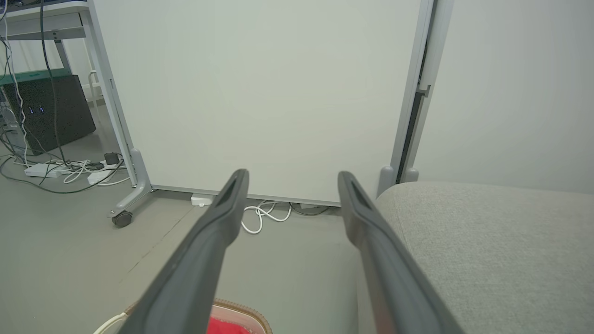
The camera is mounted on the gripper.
Identify the one closer to the camera: the spot at pixel (219, 99) or the spot at pixel (504, 266). Reply in plain English. -> Of the spot at pixel (504, 266) and the spot at pixel (219, 99), the one nearer the lens is the spot at pixel (504, 266).
I need the actual distance from the spot at pixel (406, 39) to the spot at pixel (478, 142), not the on-screen one. Roughly is fine. Reply in plain English. -> The real-world distance between the spot at pixel (406, 39) and the spot at pixel (478, 142) is approximately 15 in.
I wonder if the spot at pixel (83, 127) is further away from the camera than the spot at pixel (406, 39). (Y/N) -> Y
How far is the spot at pixel (504, 266) away from the spot at pixel (138, 253)? Roughly is fine. Reply in plain English. -> Taking depth into account, the spot at pixel (504, 266) and the spot at pixel (138, 253) are 36 in apart.
Find the distance between the spot at pixel (138, 253) and the camera. Roughly is fine. Reply in plain English. -> The camera is separated from the spot at pixel (138, 253) by 29 in.
How do the spot at pixel (478, 142) and the spot at pixel (486, 236) compare, which is closer to the camera? Reply in plain English. -> Looking at the spot at pixel (478, 142) and the spot at pixel (486, 236), the camera sits closer to the spot at pixel (486, 236).
Give the 3D distance separating the spot at pixel (219, 99) and the spot at pixel (486, 236). Roughly is fine. Reply in plain English. -> Measured point to point, the spot at pixel (219, 99) and the spot at pixel (486, 236) are 29 in apart.
